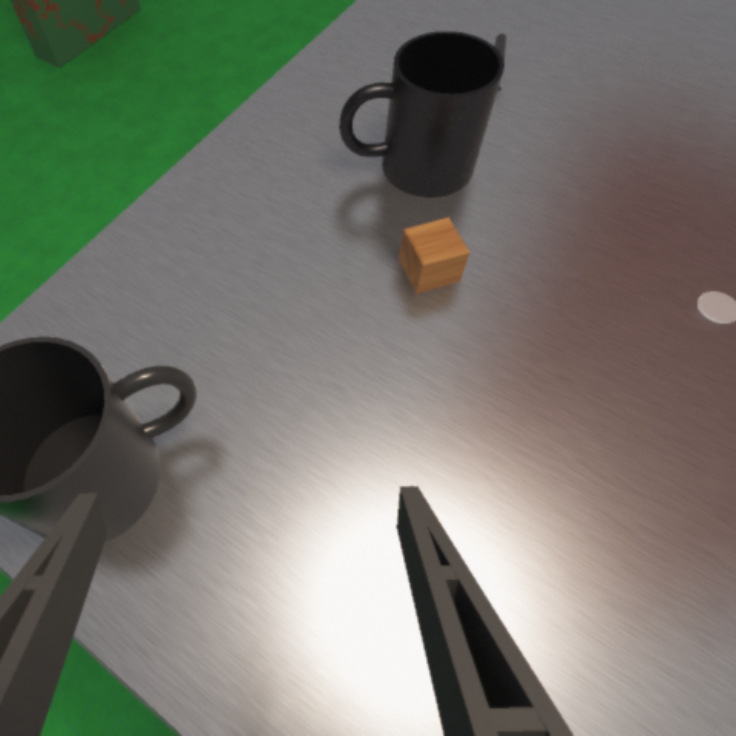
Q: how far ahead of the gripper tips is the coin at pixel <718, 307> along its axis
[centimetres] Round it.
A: 24
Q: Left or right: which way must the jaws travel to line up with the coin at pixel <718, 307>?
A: right
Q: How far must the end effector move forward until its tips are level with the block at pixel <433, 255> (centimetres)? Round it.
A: 25
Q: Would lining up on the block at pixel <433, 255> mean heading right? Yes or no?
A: yes
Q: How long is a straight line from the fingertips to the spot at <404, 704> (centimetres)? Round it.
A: 20
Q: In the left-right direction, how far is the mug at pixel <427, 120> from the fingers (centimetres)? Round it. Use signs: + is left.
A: -11
